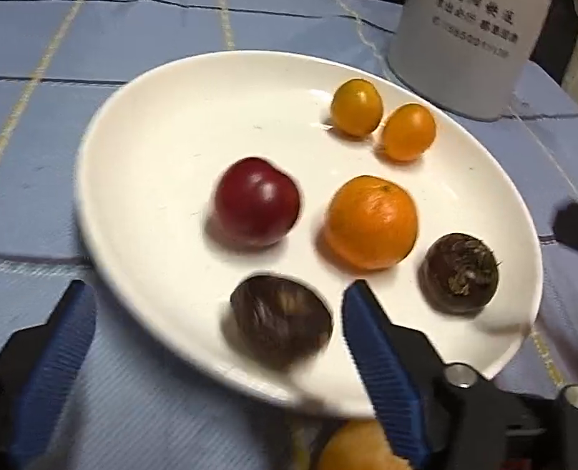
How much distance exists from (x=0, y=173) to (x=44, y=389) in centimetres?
19.0

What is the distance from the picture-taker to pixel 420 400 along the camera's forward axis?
79 millimetres

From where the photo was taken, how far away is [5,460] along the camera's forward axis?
56mm

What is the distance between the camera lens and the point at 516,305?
20.5cm

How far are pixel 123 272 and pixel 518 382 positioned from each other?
20.6cm

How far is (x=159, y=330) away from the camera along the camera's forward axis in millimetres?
142

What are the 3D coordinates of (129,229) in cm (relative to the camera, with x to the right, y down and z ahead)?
(-7.2, -0.2, 19.1)

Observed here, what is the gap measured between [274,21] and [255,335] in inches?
14.94

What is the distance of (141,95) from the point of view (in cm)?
23.6

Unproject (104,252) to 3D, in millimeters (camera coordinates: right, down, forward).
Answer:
(-68, 8, 155)

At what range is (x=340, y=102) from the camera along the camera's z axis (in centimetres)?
28.2

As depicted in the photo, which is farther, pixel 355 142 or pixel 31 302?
pixel 355 142

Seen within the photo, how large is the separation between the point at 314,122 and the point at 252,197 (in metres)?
0.136

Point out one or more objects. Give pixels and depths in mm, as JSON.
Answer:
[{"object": "mandarin", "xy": [371, 220], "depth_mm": 199}, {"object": "white plate", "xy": [165, 149], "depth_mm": 240}, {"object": "red plum", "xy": [255, 199], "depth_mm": 187}, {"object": "tall white thermos jug", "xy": [476, 15], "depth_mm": 325}]

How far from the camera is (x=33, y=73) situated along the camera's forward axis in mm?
279

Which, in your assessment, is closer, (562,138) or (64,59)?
(64,59)

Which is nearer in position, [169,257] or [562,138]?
[169,257]

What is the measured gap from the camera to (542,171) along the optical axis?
14.32 inches
